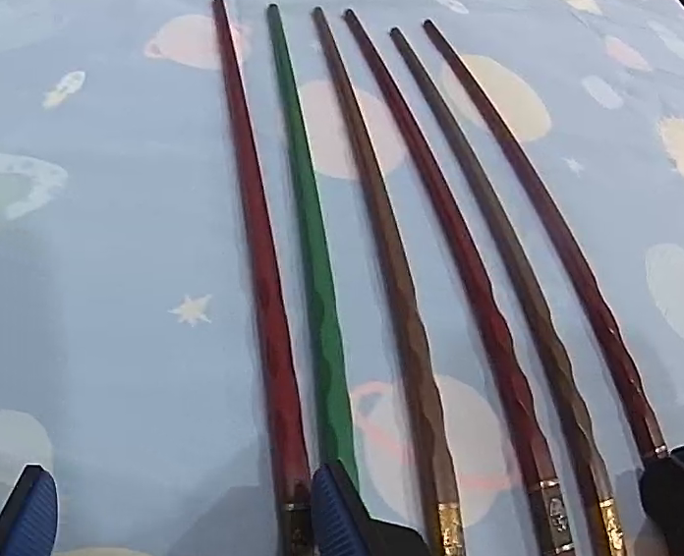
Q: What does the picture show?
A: Six chopsticks in red, green and brown tones lie side by side on a light blue cloth printed with planets and stars, with dark gripper fingers at the bottom edge.
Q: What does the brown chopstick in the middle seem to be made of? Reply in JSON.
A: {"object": "brown chopstick", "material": "wood"}
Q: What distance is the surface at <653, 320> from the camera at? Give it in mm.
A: 205 millimeters
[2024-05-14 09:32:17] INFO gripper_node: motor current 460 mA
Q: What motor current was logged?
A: The logged motor current was 460 mA.
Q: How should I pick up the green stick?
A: Grip it gently around its thicker end and lift it straight up so it doesn't knock the sticks beside it.
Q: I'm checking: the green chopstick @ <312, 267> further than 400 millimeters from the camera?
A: no
